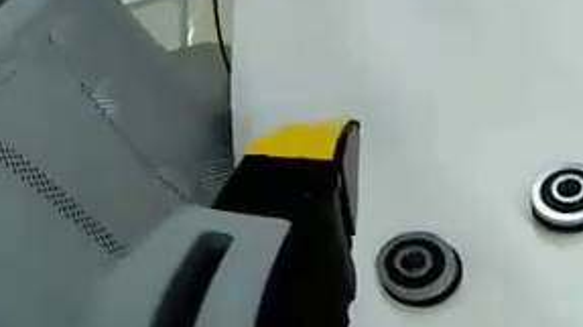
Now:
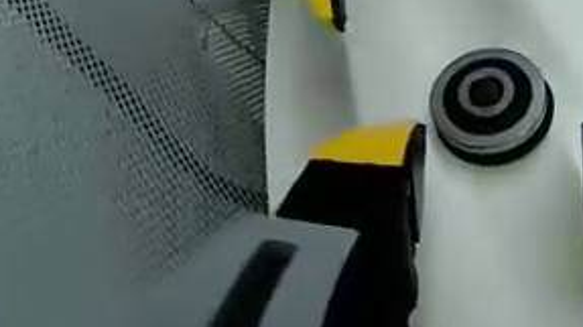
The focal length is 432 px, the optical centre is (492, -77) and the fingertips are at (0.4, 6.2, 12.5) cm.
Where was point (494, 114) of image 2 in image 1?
[419, 275]
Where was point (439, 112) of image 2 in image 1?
[382, 270]
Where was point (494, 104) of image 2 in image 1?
[419, 269]
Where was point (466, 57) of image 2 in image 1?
[397, 238]
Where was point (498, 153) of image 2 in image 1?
[423, 299]
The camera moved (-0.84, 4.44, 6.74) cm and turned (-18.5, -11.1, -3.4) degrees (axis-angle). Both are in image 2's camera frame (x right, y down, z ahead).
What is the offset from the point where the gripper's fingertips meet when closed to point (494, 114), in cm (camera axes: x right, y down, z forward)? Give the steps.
Same point in image 1: (419, 275)
Lens distortion: too large to triangulate
Estimated depth ≈ 13.1 cm
Right of the camera ≈ 0.1 cm
Down from the camera ≈ 6.2 cm
From the fingertips = (right, down, depth) − fingertips = (0.1, 6.2, 13.1) − (0.4, 6.2, 12.5) = (-0.3, 0.0, 0.6) cm
Is that point where the fingertips would close? maybe
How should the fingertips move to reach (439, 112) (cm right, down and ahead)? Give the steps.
Same point in image 1: (382, 270)
Lens distortion: too large to triangulate
Estimated depth ≈ 13.8 cm
Right of the camera ≈ -1.8 cm
Down from the camera ≈ 6.5 cm
From the fingertips = (right, down, depth) − fingertips = (-1.8, 6.5, 13.8) − (0.4, 6.2, 12.5) = (-2.2, 0.3, 1.3) cm
Is that point where the fingertips would close? maybe
